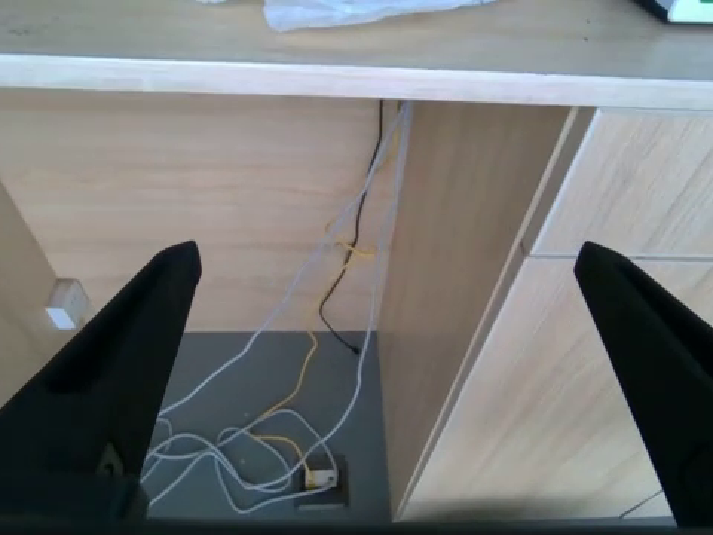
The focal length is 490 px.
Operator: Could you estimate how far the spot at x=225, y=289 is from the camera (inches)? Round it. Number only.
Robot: 44
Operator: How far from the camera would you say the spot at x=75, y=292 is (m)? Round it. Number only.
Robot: 1.08
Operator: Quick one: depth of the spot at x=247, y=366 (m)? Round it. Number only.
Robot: 1.17
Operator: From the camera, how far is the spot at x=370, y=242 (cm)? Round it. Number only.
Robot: 102
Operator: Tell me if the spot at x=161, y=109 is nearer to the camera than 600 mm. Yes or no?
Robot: no
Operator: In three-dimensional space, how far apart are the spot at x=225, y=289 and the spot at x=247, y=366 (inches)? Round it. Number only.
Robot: 8
